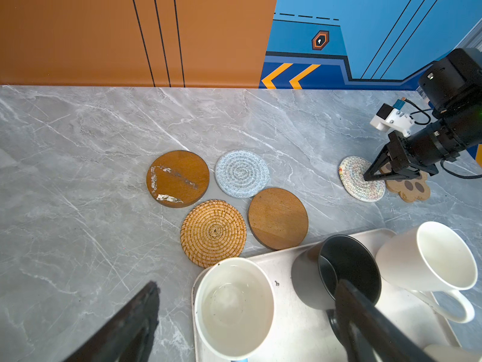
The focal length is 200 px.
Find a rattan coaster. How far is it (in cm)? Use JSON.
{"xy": [214, 233], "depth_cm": 33.6}
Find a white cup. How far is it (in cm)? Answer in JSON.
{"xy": [411, 267], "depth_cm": 28.1}
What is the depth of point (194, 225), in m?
0.34
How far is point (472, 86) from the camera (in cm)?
28.4
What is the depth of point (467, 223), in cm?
43.5
